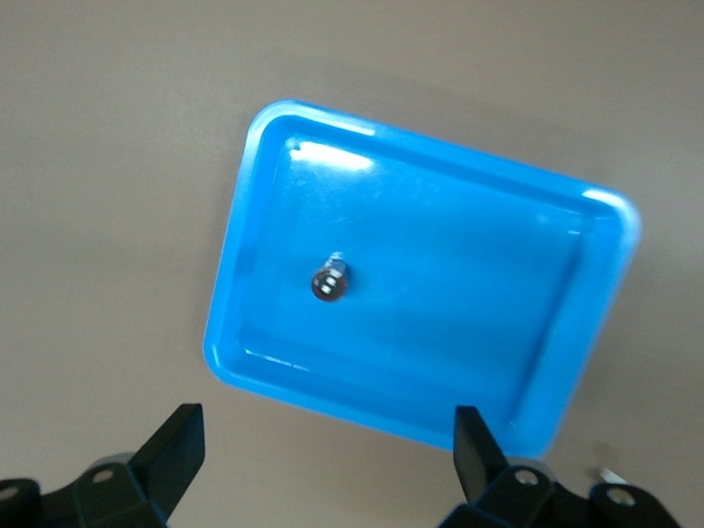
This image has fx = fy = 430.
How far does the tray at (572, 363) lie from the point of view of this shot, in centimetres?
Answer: 37.4cm
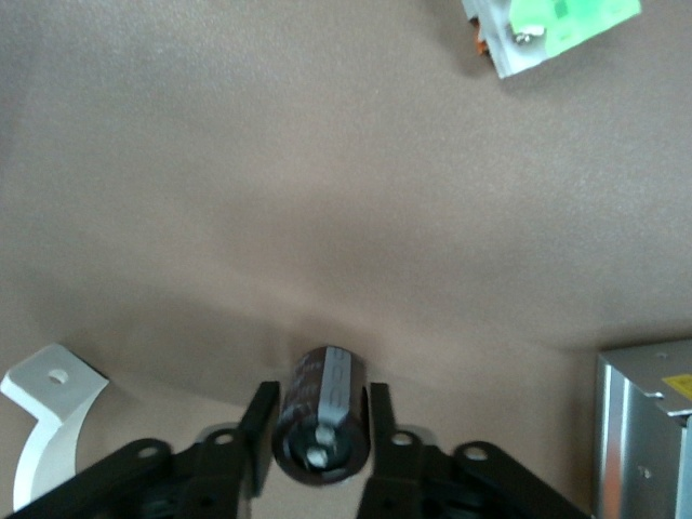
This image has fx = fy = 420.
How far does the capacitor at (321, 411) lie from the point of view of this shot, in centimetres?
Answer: 12.4cm
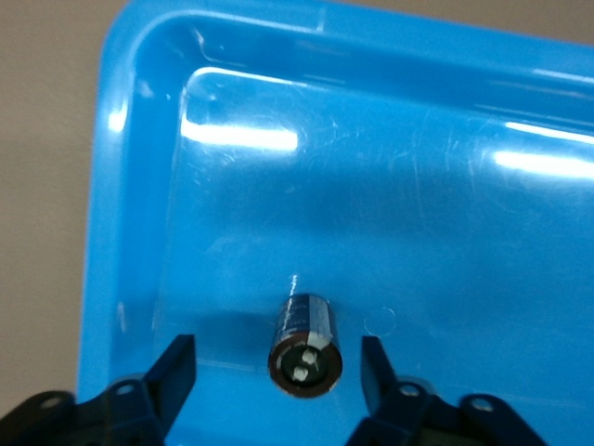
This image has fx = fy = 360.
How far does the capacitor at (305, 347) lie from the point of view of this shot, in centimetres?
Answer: 14.2cm
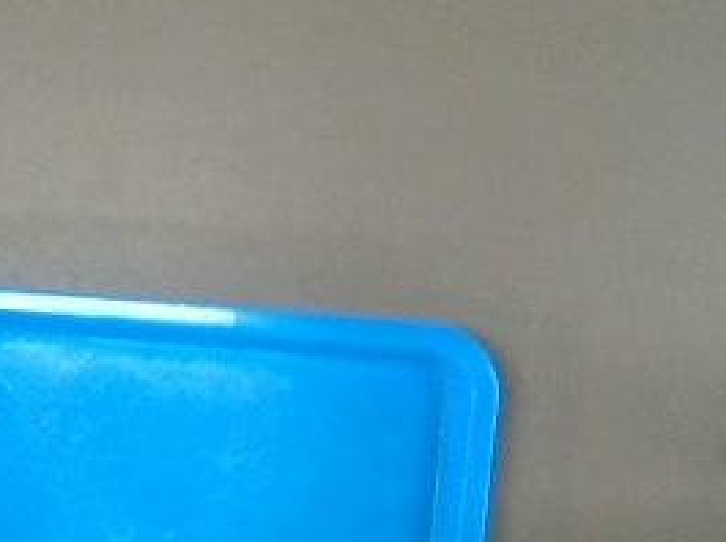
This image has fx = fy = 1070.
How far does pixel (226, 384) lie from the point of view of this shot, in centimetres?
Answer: 58.3cm
